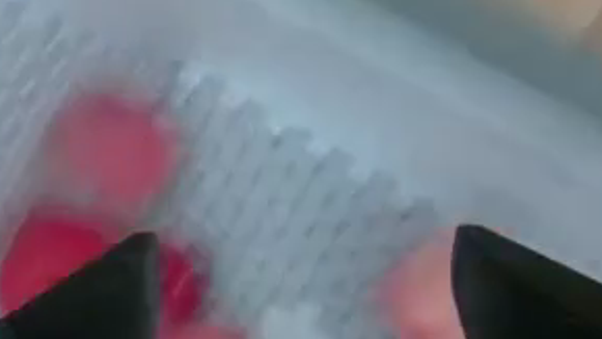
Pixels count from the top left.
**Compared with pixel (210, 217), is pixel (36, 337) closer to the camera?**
Yes

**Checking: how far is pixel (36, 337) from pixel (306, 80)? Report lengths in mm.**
Approximately 144 mm

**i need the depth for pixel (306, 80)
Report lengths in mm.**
Approximately 202 mm

